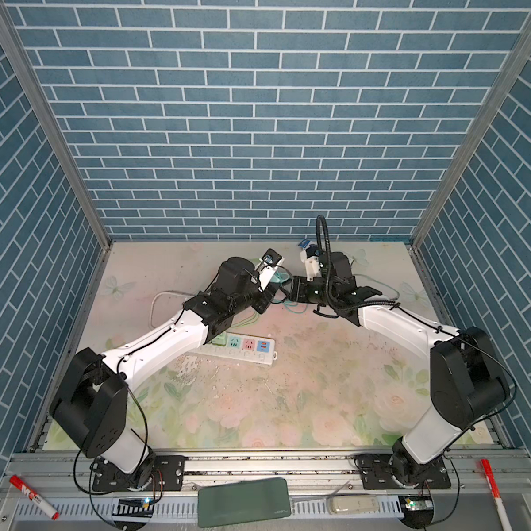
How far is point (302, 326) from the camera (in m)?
1.007
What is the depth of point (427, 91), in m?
0.871
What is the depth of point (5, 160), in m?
0.767
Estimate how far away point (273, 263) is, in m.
0.706
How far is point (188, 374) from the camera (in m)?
0.910
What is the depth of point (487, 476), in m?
0.743
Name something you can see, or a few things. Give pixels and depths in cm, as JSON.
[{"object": "red white pen", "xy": [495, 490], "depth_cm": 72.5}]
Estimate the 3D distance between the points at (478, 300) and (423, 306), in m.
0.158
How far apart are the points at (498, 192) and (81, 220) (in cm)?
127.2
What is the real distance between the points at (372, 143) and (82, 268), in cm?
102.2
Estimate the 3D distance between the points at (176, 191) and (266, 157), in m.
0.327
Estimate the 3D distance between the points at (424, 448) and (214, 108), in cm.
93.3
